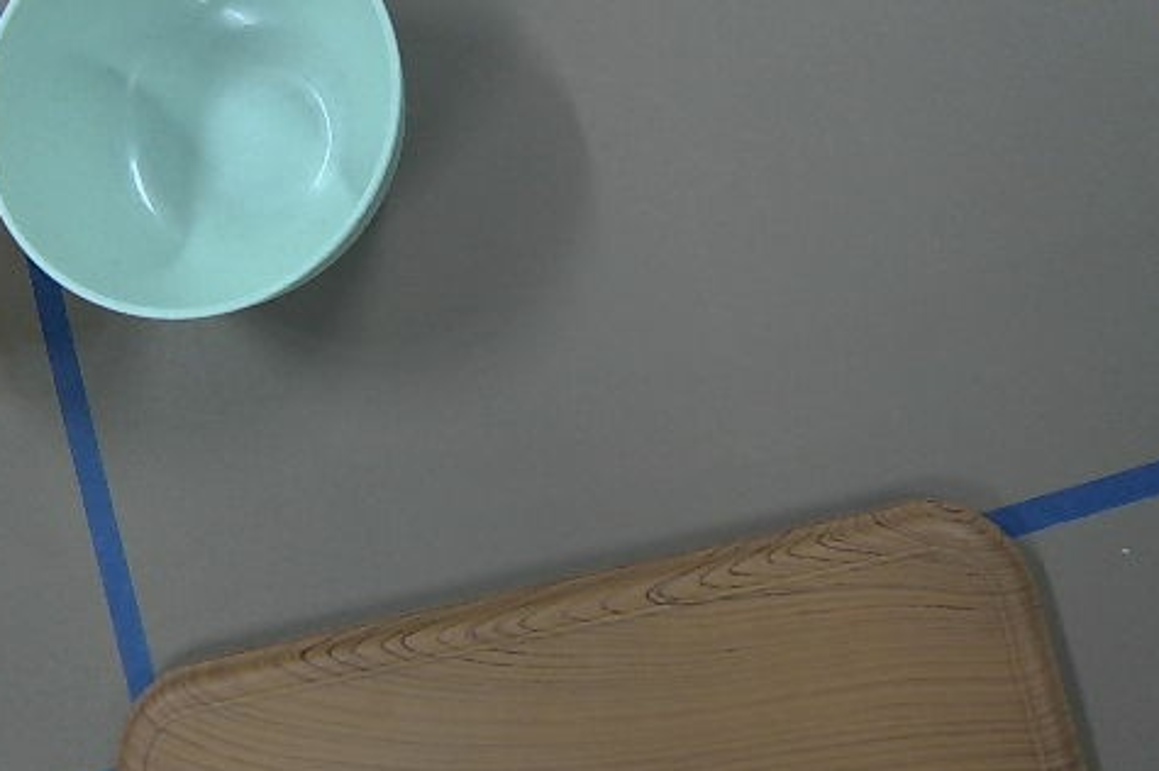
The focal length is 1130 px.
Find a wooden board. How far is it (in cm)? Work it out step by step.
Position in the image: (599, 713)
Edges: (159, 679), (1065, 679)
Size in the image = 1065 - 159 = 906 px
True size ≈ 28.7 cm
Depth = focal length * true size / size in the image = 1130 * 28.7 / 906 = 35.8 cm
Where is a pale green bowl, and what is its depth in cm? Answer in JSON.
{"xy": [191, 106], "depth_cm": 39.3}
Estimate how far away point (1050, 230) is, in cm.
37.2
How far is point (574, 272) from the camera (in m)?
0.386
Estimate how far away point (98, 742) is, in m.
0.381
